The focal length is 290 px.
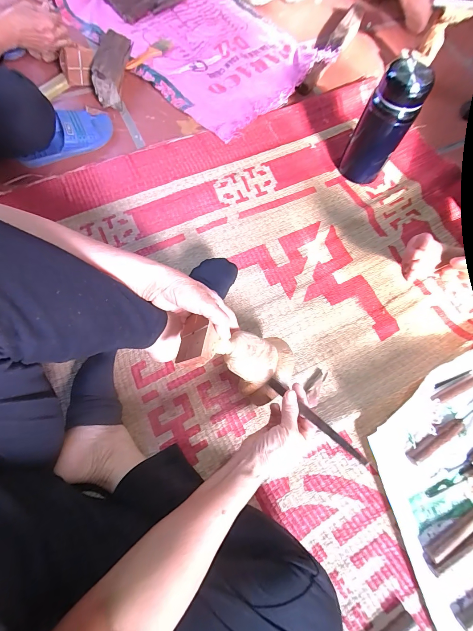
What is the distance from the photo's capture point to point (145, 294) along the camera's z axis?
1.169ft

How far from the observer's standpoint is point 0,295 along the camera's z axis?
0.559 ft

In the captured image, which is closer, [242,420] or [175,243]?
[242,420]

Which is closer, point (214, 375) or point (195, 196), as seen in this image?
point (214, 375)

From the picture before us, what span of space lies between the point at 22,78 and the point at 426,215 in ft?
2.75

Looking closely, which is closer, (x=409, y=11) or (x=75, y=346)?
(x=75, y=346)

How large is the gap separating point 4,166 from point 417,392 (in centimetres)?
93.9

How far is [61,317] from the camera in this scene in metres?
0.22

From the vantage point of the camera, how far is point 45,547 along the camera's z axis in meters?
0.27

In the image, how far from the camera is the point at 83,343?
0.837 feet

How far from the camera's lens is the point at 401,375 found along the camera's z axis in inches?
20.05

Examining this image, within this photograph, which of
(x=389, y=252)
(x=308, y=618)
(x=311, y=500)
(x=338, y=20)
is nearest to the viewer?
(x=308, y=618)

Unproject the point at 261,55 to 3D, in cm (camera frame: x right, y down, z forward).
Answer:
(6.7, -70.7, 77.7)

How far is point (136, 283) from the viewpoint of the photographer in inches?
13.31

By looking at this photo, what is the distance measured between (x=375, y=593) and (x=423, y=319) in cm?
45.1

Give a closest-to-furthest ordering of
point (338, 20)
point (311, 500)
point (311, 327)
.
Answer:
point (311, 500), point (311, 327), point (338, 20)

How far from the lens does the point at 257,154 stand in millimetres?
683

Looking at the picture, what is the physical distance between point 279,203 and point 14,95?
533 mm

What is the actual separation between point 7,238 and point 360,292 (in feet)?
1.82

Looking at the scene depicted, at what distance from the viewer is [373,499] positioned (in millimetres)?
453

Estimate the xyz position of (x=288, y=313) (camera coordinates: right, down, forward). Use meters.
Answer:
(0.102, -0.004, 0.556)

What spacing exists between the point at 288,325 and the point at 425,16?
1.06 metres

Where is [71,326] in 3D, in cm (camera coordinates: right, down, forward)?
(-13.4, 0.9, 23.0)
